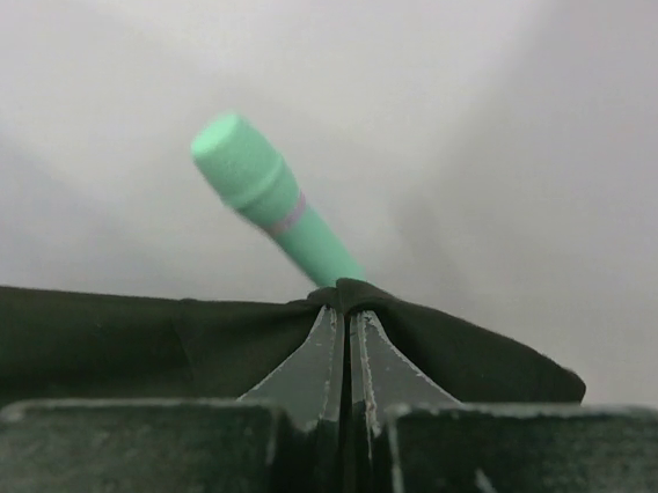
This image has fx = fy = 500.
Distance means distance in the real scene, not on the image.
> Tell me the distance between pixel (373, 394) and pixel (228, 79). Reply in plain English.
The vector from pixel (373, 394) to pixel (228, 79) has a length of 51.1 cm.
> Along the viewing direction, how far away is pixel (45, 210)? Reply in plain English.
The image puts pixel (45, 210) at a depth of 67.2 cm.
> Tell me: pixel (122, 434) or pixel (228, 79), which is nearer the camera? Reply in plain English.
Between pixel (122, 434) and pixel (228, 79), the lens is nearest to pixel (122, 434).
